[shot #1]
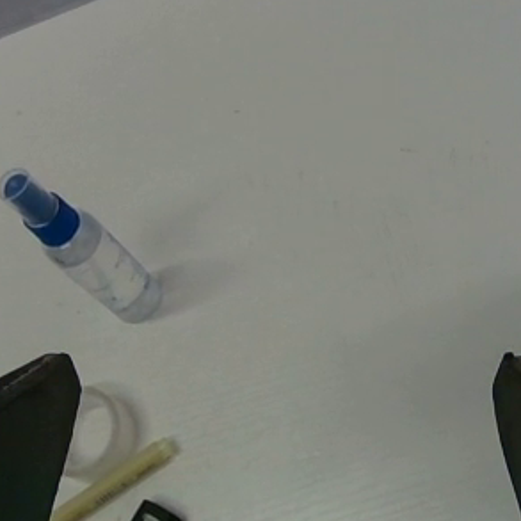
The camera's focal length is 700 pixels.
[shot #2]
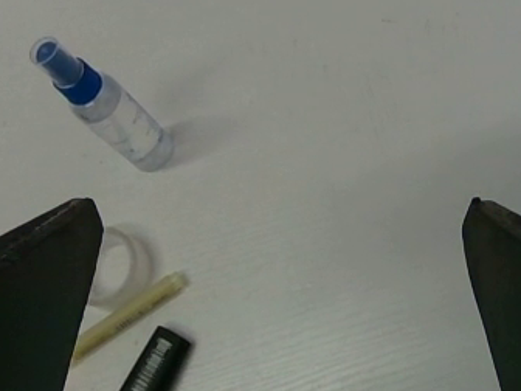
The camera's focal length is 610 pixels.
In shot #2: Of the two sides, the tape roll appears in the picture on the left.
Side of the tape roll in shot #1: left.
